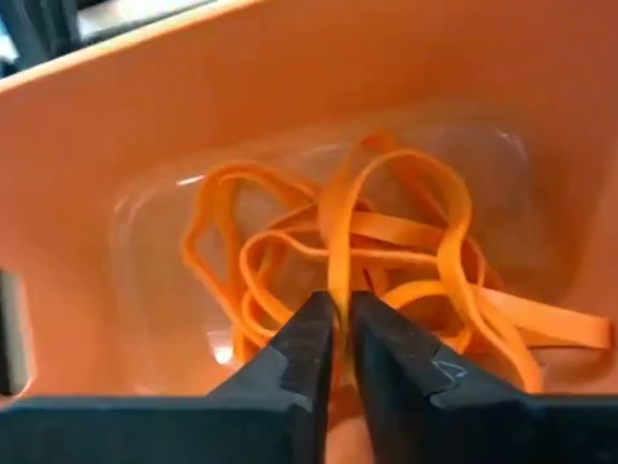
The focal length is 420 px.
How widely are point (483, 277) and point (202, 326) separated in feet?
0.284

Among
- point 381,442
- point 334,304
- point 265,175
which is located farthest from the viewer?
point 265,175

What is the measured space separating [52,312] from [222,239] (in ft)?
0.175

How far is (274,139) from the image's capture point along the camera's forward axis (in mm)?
128

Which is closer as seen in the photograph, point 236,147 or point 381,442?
point 381,442

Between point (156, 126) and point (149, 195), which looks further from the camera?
point (149, 195)

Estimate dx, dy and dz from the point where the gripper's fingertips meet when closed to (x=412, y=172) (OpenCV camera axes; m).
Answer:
(0.020, -0.037, 0.008)

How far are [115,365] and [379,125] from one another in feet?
0.371

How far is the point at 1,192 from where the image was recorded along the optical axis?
10.9cm

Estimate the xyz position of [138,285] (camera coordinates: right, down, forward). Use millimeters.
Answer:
(-56, 17, 135)

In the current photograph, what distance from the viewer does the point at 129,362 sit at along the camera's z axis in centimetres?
13.7

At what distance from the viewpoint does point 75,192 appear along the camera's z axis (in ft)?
0.413

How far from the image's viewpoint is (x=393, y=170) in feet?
0.394

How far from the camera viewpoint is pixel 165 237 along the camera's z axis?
13.8cm

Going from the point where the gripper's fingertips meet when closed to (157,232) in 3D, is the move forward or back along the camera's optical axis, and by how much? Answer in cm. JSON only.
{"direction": "forward", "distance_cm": 2.9}

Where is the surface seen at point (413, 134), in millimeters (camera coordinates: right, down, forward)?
(31, -29, 123)

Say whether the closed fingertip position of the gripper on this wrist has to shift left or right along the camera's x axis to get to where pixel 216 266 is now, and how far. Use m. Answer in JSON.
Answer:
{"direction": "left", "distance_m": 0.038}

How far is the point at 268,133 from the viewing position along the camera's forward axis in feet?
0.414

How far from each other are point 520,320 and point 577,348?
0.019 meters

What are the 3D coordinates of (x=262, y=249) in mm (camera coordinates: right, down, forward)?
(-14, 5, 124)

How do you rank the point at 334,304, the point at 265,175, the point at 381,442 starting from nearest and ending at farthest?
the point at 381,442 → the point at 334,304 → the point at 265,175

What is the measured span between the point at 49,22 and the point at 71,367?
0.335 ft

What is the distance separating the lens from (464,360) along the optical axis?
68mm

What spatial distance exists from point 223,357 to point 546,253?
10.1cm

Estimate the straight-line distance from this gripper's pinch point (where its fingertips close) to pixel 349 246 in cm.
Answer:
1.6

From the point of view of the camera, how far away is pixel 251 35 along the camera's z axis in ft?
0.290
